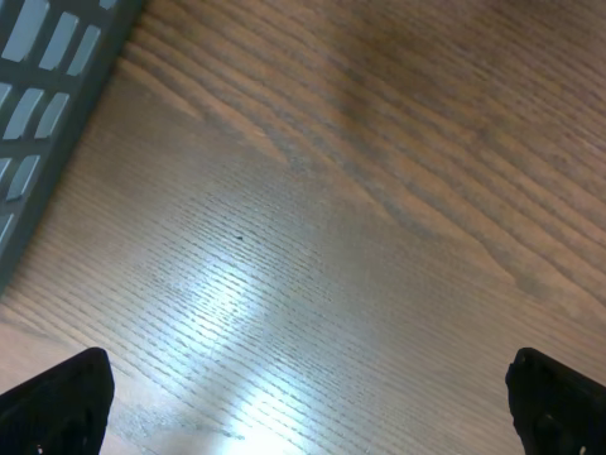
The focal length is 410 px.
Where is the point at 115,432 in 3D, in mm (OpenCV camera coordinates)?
(-134, 147, 292)

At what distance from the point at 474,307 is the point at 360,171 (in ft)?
0.371

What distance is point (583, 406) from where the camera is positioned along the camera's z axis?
0.228ft

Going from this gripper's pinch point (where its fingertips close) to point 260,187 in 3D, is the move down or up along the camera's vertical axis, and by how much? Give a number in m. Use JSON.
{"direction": "up", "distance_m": 0.059}

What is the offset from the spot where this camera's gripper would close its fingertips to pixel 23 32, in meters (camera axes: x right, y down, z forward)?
(-0.106, -0.108, 0.059)

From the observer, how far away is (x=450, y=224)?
0.252 m

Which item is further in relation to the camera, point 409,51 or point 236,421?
point 236,421

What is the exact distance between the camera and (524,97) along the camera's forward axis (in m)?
0.238

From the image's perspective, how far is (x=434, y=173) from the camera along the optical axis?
0.248 meters

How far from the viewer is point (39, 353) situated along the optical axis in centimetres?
28.6

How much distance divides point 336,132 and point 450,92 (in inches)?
2.77

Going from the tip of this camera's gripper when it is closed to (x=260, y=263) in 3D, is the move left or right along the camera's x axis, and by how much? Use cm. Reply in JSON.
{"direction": "left", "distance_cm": 2.7}

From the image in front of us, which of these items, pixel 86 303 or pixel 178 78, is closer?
pixel 178 78

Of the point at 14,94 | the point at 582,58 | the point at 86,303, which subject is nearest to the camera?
the point at 14,94

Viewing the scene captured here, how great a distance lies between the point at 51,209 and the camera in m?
0.269

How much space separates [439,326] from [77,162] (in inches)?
10.07

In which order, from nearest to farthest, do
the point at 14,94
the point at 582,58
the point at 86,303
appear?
the point at 14,94
the point at 582,58
the point at 86,303

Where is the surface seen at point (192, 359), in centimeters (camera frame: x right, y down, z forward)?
(-7.5, 9.0, 27.8)

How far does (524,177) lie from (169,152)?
0.715ft

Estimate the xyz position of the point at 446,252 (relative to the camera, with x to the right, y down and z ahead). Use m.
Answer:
(0.089, 0.015, 0.255)

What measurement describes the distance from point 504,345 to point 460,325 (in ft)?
0.104

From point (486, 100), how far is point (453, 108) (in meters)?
0.019

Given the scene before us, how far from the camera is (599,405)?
6.7 centimetres

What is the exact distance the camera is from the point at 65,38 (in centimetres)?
18.0

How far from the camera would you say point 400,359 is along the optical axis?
0.879 feet

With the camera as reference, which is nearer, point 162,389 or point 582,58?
point 582,58

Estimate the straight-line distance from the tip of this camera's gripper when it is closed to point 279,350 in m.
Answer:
0.185
